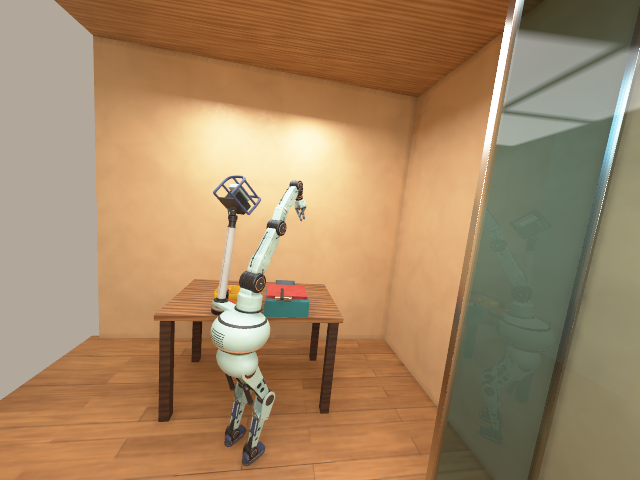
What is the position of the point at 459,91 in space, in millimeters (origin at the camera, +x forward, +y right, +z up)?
(2172, 1231, 1310)

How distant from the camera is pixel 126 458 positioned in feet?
4.93

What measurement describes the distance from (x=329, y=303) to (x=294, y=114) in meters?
2.02

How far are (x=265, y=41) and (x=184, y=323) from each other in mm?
2948

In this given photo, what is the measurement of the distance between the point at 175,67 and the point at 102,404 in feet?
9.86

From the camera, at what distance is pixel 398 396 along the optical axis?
2.24m

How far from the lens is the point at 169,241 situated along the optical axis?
8.683 ft

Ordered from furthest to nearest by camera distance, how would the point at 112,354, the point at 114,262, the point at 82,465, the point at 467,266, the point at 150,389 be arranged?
the point at 114,262
the point at 112,354
the point at 150,389
the point at 82,465
the point at 467,266

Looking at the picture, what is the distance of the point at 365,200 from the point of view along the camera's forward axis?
293.5cm

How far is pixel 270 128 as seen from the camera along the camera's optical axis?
2.65 meters

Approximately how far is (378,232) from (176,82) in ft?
8.74

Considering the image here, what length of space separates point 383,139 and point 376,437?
9.330ft

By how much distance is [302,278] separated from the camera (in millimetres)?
2947

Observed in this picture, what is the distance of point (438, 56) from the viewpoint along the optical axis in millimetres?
2106

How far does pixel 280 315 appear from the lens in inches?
69.61

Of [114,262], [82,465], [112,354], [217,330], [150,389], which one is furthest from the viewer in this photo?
[114,262]

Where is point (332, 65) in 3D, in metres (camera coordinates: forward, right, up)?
(2.390, 0.121, 1.694)

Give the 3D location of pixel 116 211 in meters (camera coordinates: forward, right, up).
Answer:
(2.523, -2.086, 0.292)

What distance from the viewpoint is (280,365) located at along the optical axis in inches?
98.77

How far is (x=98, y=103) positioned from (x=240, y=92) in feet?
4.38

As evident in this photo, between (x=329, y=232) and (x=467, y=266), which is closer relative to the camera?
(x=467, y=266)

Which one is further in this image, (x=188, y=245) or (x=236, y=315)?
(x=188, y=245)

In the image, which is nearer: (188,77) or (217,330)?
(217,330)
